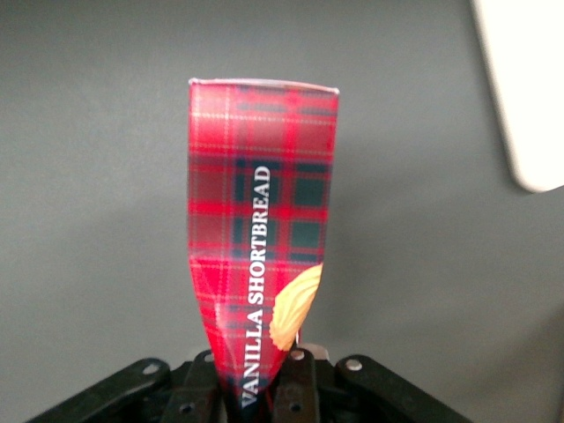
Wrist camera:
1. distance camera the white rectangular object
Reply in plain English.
It's roughly 0.336 m from the lens.
